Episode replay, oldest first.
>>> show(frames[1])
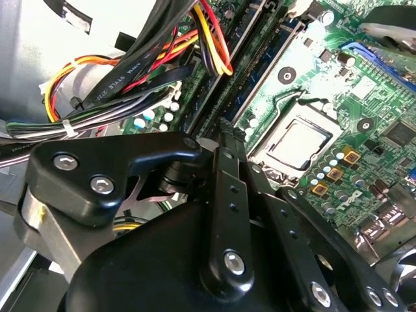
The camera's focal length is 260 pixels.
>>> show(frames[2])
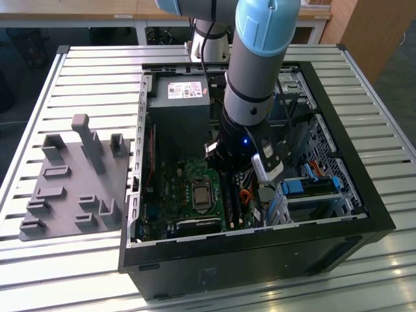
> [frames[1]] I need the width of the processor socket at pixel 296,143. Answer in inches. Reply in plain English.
2.2 inches wide.
